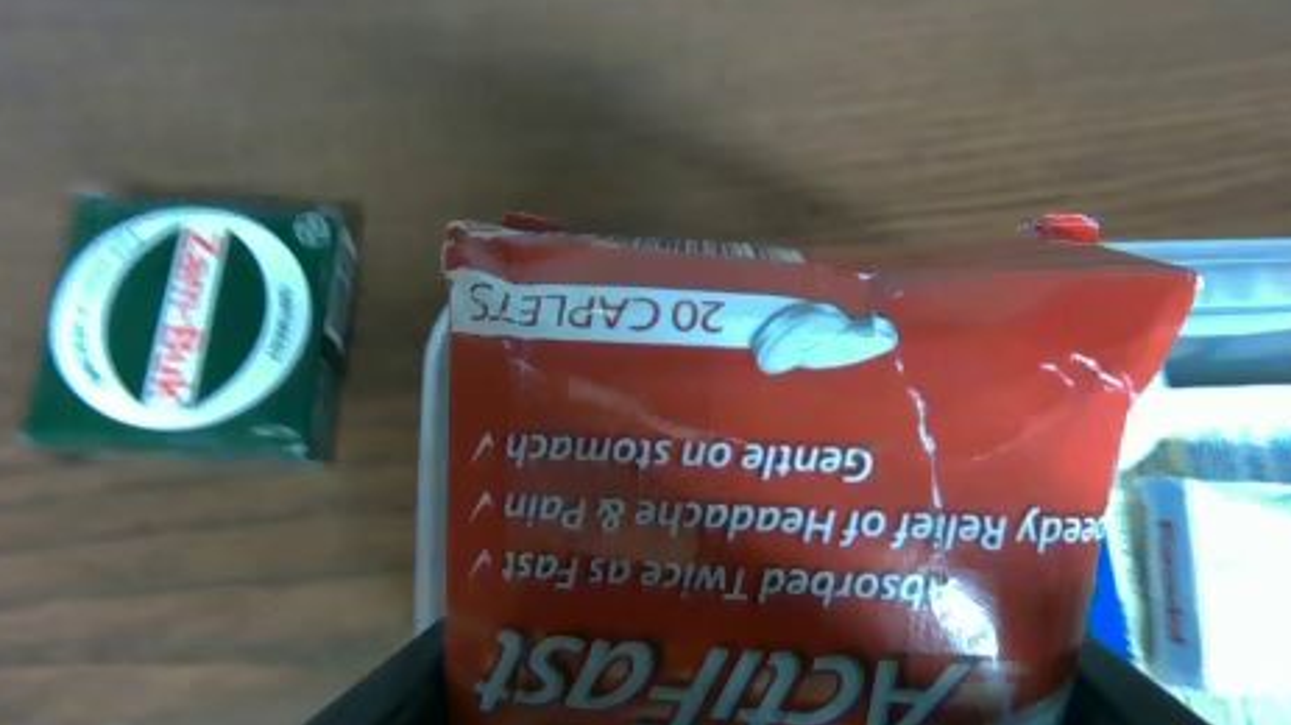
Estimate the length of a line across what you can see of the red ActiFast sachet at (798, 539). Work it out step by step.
True size ≈ 5.3 cm
Edge pixels: (441, 529), (1093, 548)
Size in the image = √((1093 − 441)² + (548 − 529)²) = 652 px
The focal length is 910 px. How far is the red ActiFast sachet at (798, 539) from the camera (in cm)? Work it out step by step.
Distance = focal length × true size ÷ size in the image = 910 × 5.3 ÷ 652 = 7.4 cm
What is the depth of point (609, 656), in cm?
7.3
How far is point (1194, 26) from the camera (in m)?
0.34
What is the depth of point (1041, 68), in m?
0.32
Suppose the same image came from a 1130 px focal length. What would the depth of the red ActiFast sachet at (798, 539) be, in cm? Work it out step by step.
Distance = focal length × true size ÷ size in the image = 1130 × 5.3 ÷ 652 = 9.2 cm
